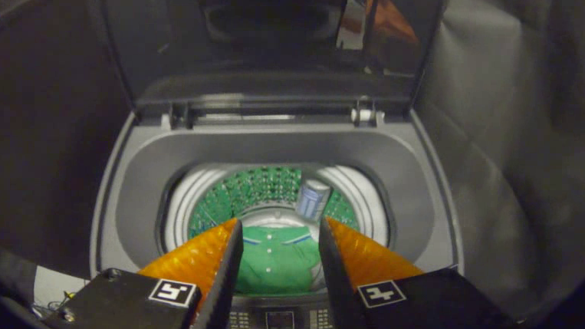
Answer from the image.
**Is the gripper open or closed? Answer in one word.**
Open

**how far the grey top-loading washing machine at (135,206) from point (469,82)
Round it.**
About 73 cm.

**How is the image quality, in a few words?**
Dim and slightly blurry

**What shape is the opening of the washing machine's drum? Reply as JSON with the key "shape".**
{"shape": "round"}

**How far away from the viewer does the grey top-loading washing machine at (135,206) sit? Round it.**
About 25 cm.

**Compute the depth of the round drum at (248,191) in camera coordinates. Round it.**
About 36 cm.

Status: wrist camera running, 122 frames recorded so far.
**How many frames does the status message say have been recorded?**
122 frames

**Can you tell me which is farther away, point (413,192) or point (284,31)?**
Point (413,192).

